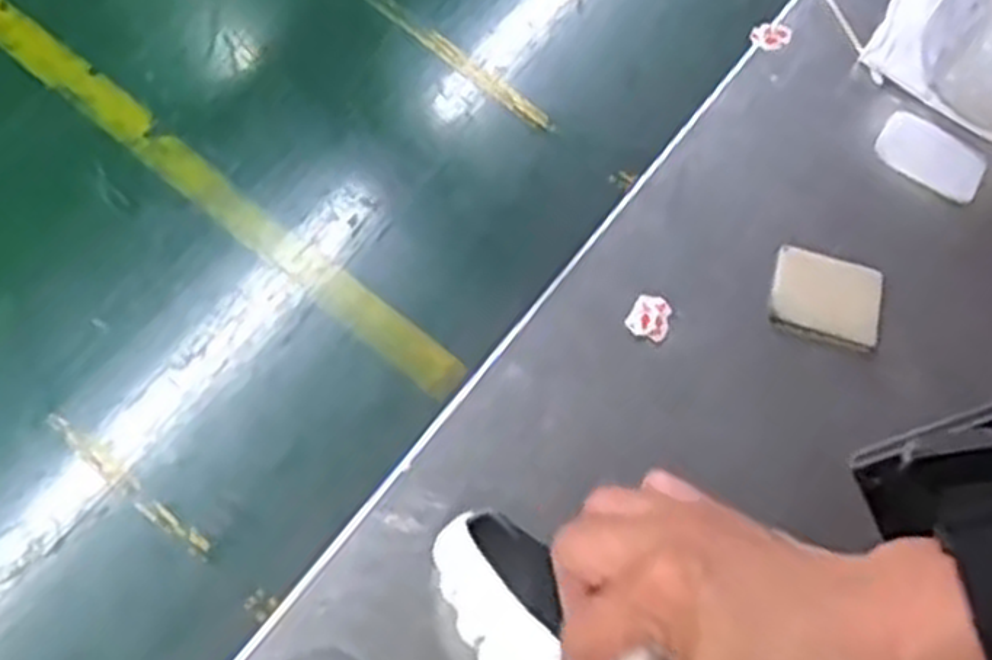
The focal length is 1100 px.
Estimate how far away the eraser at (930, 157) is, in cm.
59.9
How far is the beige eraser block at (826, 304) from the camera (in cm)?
56.3
